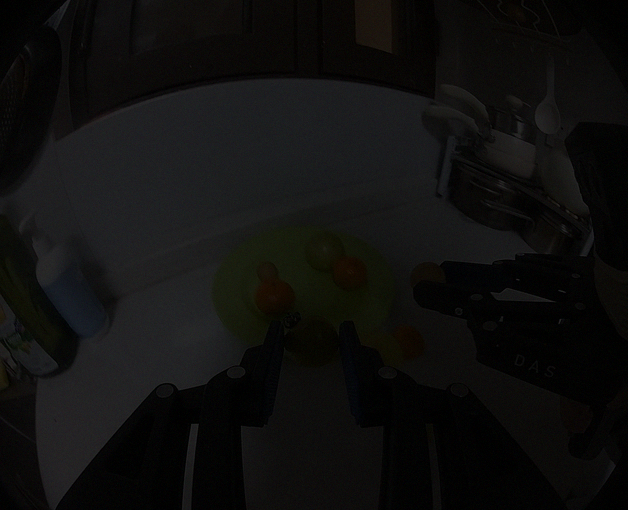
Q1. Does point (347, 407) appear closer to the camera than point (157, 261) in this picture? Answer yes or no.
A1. Yes.

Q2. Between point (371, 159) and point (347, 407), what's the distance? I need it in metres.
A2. approx 0.393 m

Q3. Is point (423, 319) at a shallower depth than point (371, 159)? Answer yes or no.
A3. Yes.

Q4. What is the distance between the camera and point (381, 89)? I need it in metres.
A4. Around 0.319 m.

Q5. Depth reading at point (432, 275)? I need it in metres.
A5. Roughly 0.146 m.

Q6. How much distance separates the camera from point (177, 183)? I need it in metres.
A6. Its depth is about 0.262 m.

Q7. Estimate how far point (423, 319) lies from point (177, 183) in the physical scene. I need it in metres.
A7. ~0.345 m

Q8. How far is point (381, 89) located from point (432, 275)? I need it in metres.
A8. Close to 0.357 m.

